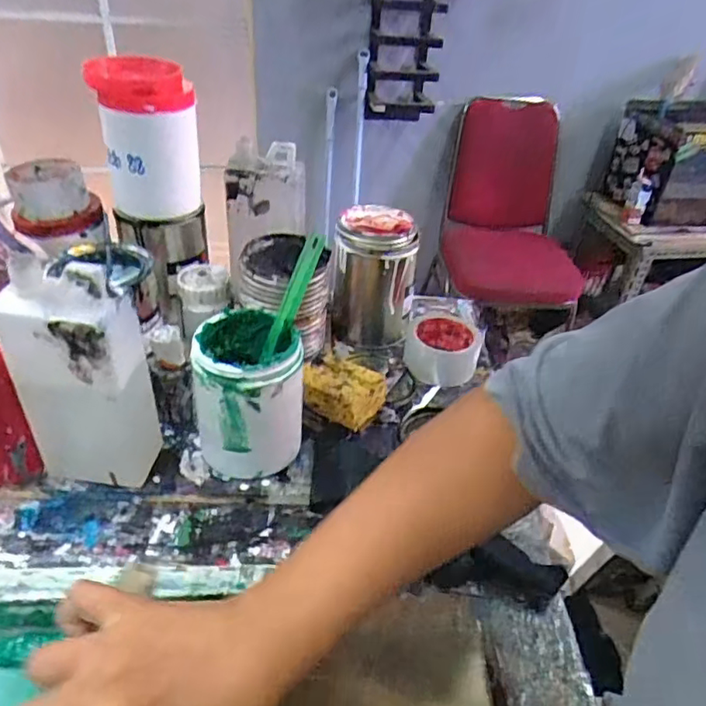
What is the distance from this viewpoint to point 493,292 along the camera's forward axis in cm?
194.0

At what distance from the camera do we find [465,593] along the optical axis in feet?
1.698

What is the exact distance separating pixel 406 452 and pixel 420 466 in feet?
0.046

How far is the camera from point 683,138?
182.1 cm

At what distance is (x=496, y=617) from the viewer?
501 mm

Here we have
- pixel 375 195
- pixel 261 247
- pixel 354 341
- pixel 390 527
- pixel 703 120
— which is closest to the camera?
pixel 390 527

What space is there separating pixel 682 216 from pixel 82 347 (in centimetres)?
200.9

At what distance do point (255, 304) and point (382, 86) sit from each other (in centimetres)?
129.6

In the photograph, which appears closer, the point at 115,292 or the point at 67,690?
the point at 67,690

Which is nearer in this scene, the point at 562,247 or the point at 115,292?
the point at 115,292

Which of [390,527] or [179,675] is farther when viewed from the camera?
[390,527]

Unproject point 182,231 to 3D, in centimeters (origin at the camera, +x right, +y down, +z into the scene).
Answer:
(-21.0, -15.0, 72.1)

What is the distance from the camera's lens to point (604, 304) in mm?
2127

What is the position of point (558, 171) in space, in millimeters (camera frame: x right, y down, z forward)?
(789, -694, 2243)

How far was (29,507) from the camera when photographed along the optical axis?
0.553m

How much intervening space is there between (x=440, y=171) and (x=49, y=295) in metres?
1.958

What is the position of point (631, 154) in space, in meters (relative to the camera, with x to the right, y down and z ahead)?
(0.889, -0.634, 1.871)

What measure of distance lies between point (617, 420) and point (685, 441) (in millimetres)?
36

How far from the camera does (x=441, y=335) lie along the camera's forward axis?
803 millimetres

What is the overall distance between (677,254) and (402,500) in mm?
2000

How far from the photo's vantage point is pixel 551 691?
45.1cm

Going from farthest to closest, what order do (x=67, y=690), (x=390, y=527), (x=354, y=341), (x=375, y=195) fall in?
(x=375, y=195)
(x=354, y=341)
(x=390, y=527)
(x=67, y=690)

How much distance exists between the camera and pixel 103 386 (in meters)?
0.475
